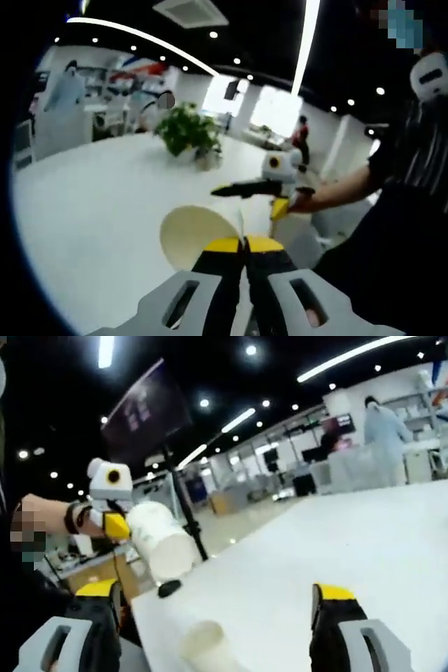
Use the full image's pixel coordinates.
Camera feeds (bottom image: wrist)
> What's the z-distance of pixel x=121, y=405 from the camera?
Roughly 673 mm.
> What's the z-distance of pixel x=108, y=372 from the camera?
Roughly 1529 mm.
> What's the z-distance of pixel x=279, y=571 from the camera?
Roughly 472 mm.
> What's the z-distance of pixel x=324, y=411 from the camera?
Roughly 4318 mm.
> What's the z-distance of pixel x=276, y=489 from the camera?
Roughly 5463 mm.
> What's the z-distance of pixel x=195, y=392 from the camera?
Roughly 2989 mm.
